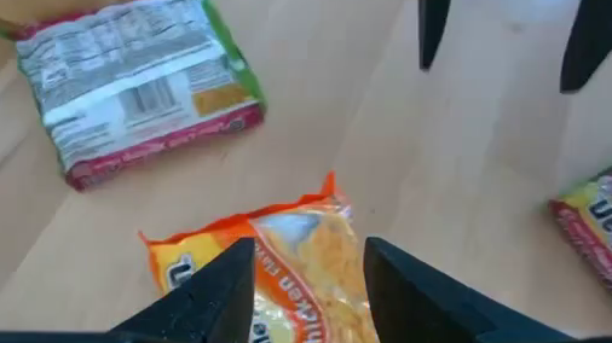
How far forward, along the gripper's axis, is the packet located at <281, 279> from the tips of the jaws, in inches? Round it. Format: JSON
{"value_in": 3}
